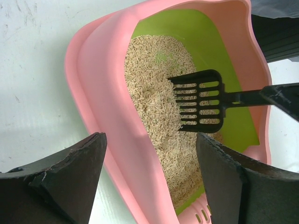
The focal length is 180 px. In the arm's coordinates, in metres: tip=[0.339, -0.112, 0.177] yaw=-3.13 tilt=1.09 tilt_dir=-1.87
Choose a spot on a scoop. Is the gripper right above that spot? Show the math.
Scoop: pixel (198, 100)
Where the gripper would land: (141, 136)
Gap right in the picture ≈ 0.149 m
Gap up in the picture ≈ 0.062 m
Picture right, in the arm's axes = (cos(yaw), sin(yaw)) = (cos(-3.13), sin(-3.13)) = (-1.000, -0.012)
Picture up, in the arm's axes = (-sin(yaw), cos(yaw)) = (0.012, -1.000)
Move = gap right · picture right + gap up · picture up = 0.149 · (-1.000, -0.012) + 0.062 · (0.012, -1.000) = (-0.148, -0.064) m
Goal = tip + move = (0.339, -0.112) + (-0.148, -0.064) = (0.191, -0.176) m
Length of the move = √((-0.148)² + (-0.064)²) = 0.161 m
Lined up (within 0.02 m)? 0.161 ≥ 0.02, so no
